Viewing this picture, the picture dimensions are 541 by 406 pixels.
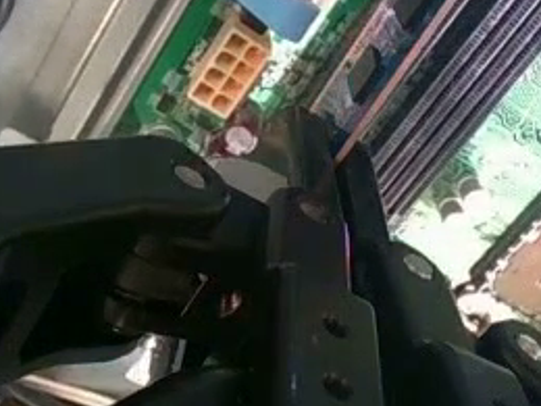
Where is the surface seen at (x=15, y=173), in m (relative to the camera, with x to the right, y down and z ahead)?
(-0.029, -0.003, 0.093)

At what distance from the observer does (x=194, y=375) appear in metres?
0.089

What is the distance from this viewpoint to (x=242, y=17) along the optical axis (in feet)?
0.540

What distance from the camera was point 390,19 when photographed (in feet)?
0.553

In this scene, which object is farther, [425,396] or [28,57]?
[28,57]

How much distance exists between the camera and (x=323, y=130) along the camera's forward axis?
0.153 meters

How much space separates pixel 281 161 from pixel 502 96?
6.4cm

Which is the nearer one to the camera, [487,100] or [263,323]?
[263,323]

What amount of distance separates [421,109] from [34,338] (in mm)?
109

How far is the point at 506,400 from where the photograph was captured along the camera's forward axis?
92 millimetres

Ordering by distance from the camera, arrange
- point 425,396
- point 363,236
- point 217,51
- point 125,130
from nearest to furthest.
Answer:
1. point 425,396
2. point 363,236
3. point 217,51
4. point 125,130

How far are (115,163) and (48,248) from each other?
0.019 m

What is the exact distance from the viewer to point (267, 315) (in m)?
0.095

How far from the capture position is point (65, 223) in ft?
0.298

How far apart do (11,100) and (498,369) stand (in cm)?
14.4

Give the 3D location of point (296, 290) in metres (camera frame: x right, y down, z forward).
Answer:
(0.003, 0.010, 0.097)

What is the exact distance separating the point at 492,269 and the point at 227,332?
116 mm

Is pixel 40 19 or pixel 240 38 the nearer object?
pixel 240 38

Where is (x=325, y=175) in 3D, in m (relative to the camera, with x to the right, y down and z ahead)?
(0.009, -0.005, 0.140)

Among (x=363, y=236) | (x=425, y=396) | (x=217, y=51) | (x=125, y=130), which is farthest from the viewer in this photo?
(x=125, y=130)

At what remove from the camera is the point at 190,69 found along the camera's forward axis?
0.181 meters

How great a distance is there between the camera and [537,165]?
0.194 meters

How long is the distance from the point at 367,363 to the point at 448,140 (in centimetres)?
10.5
